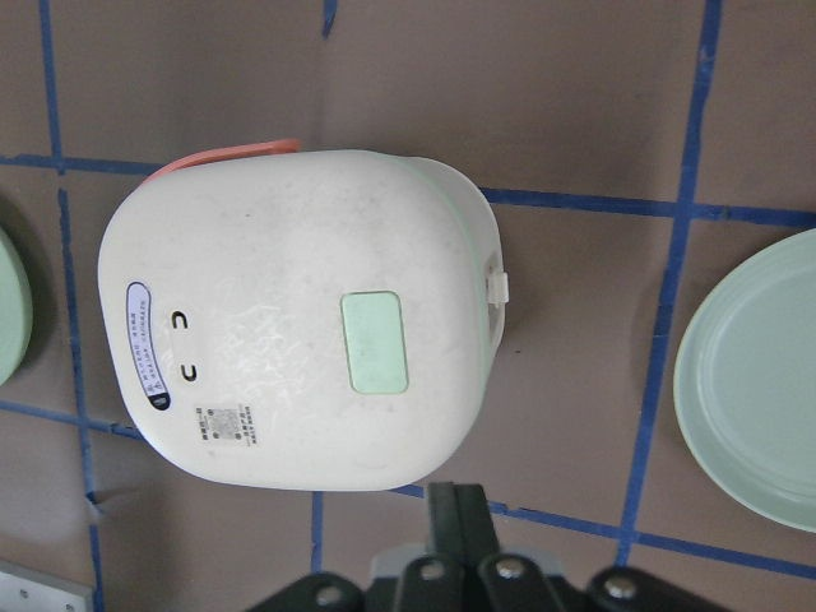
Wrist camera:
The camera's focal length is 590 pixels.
[request] Looking at this picture, how long is the pale green button @ (372, 315)? Report lengths in centimeters. Leave out the unit.
[reply] 4.4
[request] Confirm or deny: the pale green button @ (372, 315) is wider than 4 cm.
[reply] No.
